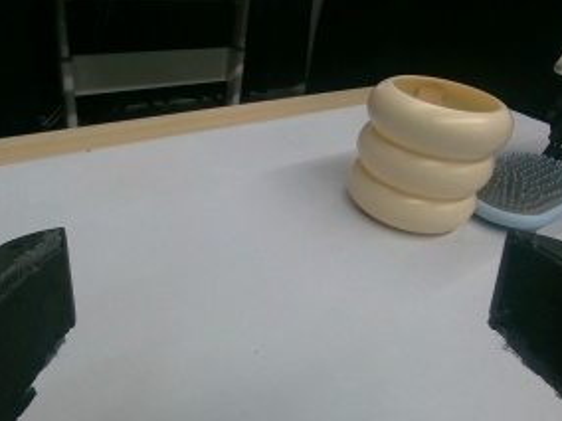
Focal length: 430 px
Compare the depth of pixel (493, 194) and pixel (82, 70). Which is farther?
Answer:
pixel (82, 70)
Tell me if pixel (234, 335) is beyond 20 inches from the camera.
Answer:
no
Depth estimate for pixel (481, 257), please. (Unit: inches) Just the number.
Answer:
13
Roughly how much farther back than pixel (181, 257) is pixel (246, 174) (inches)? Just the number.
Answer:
4
